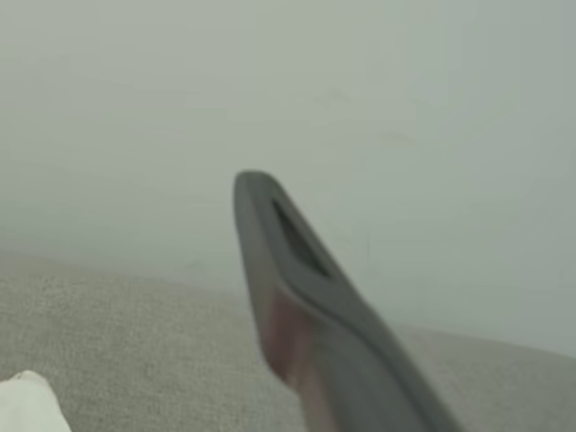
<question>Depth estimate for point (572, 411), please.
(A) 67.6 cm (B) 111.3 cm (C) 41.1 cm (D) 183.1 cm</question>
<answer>C</answer>
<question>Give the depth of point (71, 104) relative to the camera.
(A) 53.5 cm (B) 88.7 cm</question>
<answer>A</answer>
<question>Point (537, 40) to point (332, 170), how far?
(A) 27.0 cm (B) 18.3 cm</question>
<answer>B</answer>
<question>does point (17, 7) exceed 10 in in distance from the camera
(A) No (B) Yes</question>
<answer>B</answer>
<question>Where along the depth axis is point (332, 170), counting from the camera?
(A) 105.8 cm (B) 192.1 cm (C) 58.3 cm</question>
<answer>C</answer>
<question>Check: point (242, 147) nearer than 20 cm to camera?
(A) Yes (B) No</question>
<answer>B</answer>
